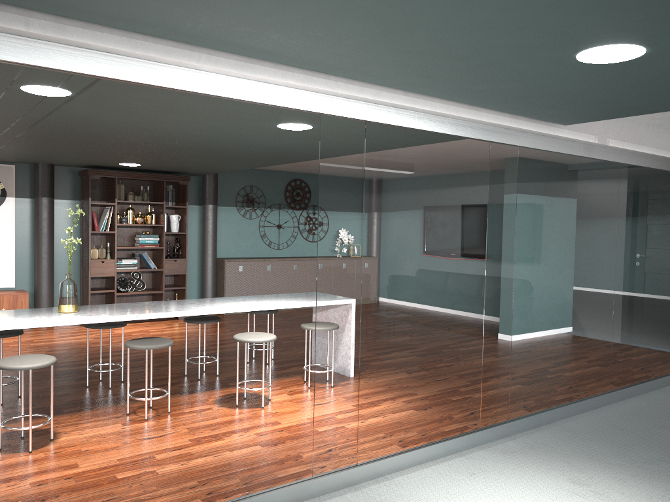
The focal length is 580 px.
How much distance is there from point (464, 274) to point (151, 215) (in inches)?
215

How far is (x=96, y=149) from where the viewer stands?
18.5ft

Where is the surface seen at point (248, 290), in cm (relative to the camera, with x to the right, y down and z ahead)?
(-131, 60, 873)

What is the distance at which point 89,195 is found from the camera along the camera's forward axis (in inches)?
285

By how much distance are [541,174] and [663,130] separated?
5.15 feet

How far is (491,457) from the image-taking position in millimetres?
3407

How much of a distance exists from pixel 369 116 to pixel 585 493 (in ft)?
7.29

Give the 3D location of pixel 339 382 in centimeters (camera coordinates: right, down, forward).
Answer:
(2, 67, 295)

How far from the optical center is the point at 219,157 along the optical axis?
6.05 m

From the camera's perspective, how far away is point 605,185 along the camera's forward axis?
4.36 m

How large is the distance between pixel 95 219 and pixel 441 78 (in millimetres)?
5895

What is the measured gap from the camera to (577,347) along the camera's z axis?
4236 millimetres

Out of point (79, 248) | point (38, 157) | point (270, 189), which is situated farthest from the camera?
point (270, 189)

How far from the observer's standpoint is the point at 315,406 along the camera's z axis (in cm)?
286

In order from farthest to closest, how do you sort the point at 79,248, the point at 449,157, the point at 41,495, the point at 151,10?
the point at 79,248 > the point at 449,157 > the point at 41,495 > the point at 151,10

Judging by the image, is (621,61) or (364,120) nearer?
(621,61)

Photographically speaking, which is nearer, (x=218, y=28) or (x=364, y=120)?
(x=218, y=28)

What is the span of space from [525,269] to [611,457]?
1232 mm

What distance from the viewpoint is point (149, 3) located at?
185 cm

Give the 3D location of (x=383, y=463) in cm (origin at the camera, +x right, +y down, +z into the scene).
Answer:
(26, 114, 311)

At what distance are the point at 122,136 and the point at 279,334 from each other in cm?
323

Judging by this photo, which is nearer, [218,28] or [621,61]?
[218,28]

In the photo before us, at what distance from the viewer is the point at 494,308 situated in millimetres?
3647
